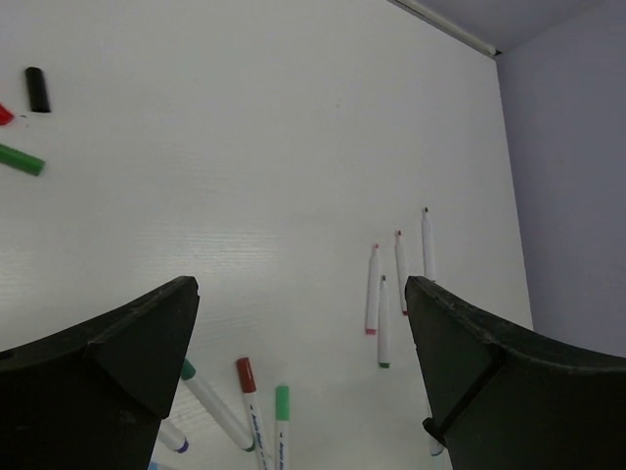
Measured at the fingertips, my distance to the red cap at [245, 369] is 9.1 inches.
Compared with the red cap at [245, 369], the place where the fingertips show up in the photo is higher.
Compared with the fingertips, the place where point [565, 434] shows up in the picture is lower.
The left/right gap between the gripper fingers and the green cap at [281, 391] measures 1.1 inches to the left.
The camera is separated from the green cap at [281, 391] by 14.6 inches.
